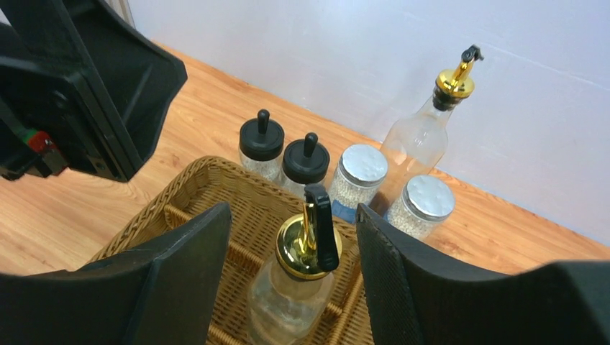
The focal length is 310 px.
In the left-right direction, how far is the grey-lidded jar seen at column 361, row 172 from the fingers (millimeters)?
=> Estimate: 73 millimeters to the right.
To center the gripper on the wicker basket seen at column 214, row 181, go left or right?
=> From what I can see, left.
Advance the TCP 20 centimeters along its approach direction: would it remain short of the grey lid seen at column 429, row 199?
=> Nope.
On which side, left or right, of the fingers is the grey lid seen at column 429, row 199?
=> That's right.
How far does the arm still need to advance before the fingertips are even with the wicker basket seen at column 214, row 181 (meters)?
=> 0.207 meters.
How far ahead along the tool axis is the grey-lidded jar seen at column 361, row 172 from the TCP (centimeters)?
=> The grey-lidded jar seen at column 361, row 172 is 14.7 centimeters ahead.
